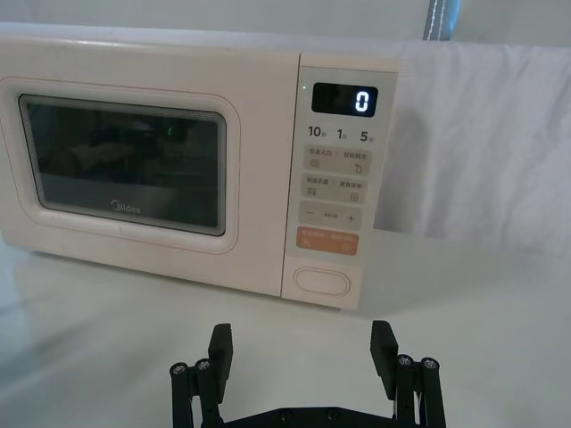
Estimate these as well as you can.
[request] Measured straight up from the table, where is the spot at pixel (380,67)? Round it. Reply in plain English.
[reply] The spot at pixel (380,67) is 24 centimetres above the table.
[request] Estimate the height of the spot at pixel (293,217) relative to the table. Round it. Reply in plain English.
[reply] The spot at pixel (293,217) is 11 centimetres above the table.
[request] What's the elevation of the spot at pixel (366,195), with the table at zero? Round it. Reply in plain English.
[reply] The spot at pixel (366,195) is 14 centimetres above the table.
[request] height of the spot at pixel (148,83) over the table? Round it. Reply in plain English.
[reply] Measured up from the table, the spot at pixel (148,83) is at 22 centimetres.
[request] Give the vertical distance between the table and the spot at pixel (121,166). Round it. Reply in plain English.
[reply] Relative to the table, the height of the spot at pixel (121,166) is 13 centimetres.
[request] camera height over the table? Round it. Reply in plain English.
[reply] The camera is 24 centimetres above the table.
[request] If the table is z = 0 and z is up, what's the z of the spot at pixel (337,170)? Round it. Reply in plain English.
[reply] Relative to the table, the height of the spot at pixel (337,170) is 16 centimetres.
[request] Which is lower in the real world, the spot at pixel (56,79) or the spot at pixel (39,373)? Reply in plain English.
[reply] The one that's lower is the spot at pixel (39,373).
